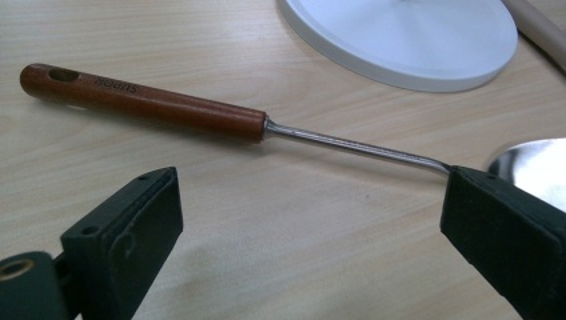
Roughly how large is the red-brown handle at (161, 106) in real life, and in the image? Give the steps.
Real size ≈ 12.4 cm
Edges: (20, 76), (261, 128)
Size in pixels = √((261 − 20)² + (128 − 76)²) = 247 px
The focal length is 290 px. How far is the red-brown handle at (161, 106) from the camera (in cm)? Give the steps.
Depth = focal length × real size ÷ size in pixels = 290 × 12.4 ÷ 247 = 14.6 cm
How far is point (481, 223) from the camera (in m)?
0.076
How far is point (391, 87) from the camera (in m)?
0.208
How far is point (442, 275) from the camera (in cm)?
14.2
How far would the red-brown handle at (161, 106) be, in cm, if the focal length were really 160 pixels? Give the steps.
Depth = focal length × real size ÷ size in pixels = 160 × 12.4 ÷ 247 = 8.0 cm
